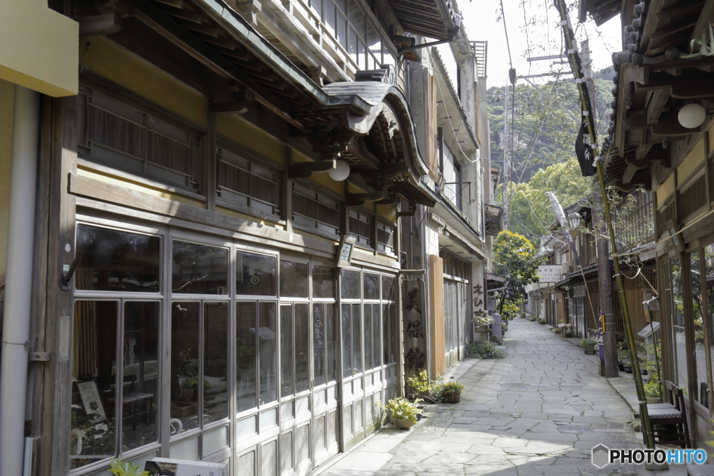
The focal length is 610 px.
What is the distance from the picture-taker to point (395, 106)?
9031mm

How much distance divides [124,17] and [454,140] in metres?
21.8

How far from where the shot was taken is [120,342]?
4832 millimetres

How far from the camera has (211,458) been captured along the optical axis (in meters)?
6.00

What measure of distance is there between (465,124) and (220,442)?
2005cm

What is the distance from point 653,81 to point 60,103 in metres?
4.99

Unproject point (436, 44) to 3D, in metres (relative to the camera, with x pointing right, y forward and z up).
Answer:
(1.89, 14.52, 4.62)

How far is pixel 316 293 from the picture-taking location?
9148 millimetres

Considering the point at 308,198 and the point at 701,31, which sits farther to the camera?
the point at 308,198

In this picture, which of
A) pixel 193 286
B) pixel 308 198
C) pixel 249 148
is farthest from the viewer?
pixel 308 198

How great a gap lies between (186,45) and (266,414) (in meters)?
4.41

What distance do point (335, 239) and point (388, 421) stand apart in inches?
182

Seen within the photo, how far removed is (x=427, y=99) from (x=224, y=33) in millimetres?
11123

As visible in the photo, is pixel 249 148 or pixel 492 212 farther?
pixel 492 212

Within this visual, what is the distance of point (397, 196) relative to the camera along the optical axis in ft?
40.7

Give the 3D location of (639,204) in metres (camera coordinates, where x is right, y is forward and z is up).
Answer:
(8.29, 17.91, 0.98)

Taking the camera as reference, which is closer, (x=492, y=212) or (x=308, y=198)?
(x=308, y=198)

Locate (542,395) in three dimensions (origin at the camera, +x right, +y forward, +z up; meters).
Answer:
(4.89, 16.02, -4.14)

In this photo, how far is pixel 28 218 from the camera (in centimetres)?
405

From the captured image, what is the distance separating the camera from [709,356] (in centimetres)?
748

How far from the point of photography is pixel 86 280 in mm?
4504

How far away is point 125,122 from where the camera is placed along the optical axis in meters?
5.07

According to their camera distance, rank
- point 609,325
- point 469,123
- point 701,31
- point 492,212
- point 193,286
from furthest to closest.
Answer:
point 492,212 → point 469,123 → point 609,325 → point 193,286 → point 701,31
